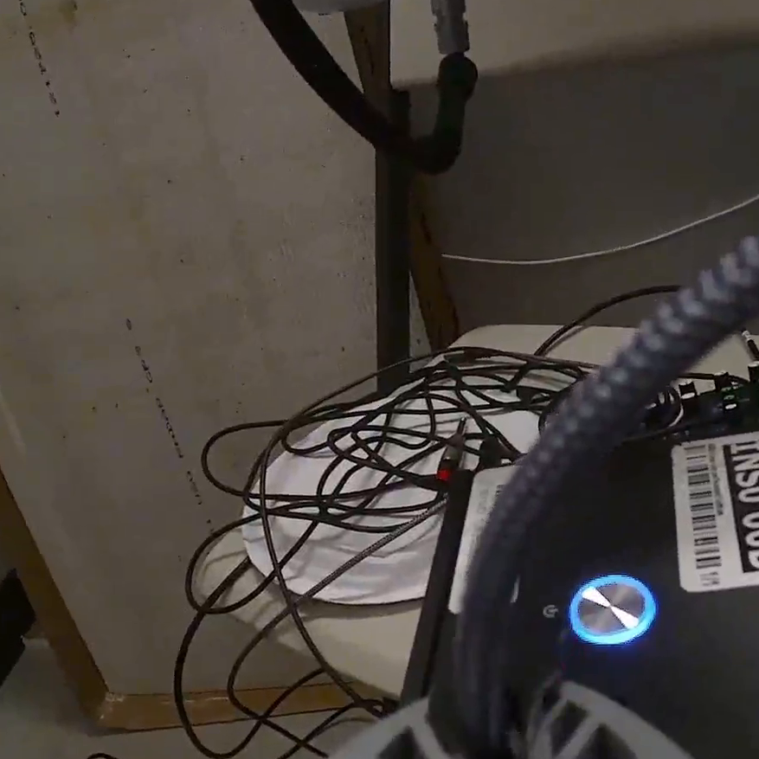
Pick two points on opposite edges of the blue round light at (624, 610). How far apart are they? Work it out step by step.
Actual span ≈ 1.8 cm
Endpoints: (569, 610), (656, 610)
Span in pixels = 656 − 569 = 87 px
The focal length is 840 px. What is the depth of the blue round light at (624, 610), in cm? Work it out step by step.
Distance from the camera = focal length × actual span / span in pixels = 840 × 1.8 / 87 = 17.4 cm
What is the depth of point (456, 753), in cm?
10.0
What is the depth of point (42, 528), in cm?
105.5
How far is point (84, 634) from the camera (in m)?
1.121
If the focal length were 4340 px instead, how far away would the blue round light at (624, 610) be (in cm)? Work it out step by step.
Distance from the camera = focal length × actual span / span in pixels = 4340 × 1.8 / 87 = 89.8 cm
